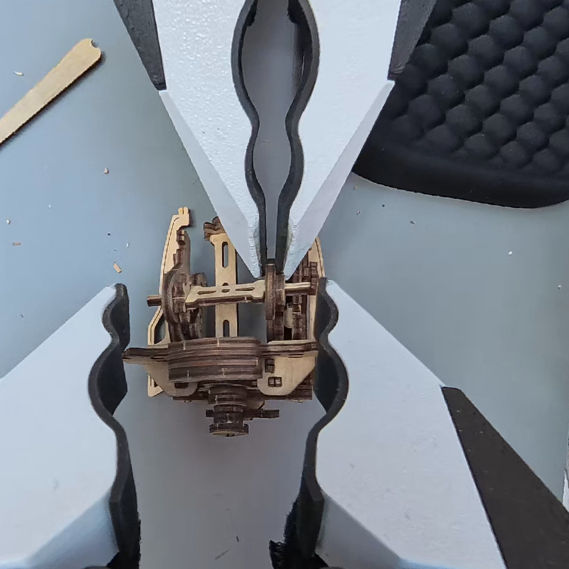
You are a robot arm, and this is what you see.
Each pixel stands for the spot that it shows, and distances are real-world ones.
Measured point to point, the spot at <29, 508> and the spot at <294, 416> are 165 mm apart.
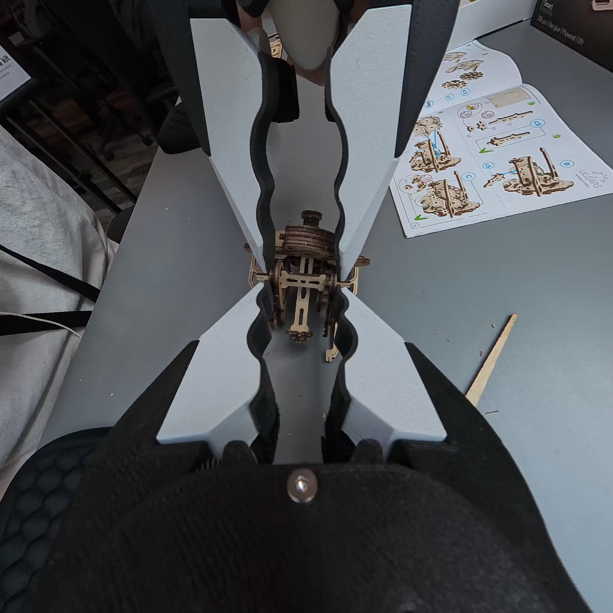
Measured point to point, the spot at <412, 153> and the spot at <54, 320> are 354 mm apart.
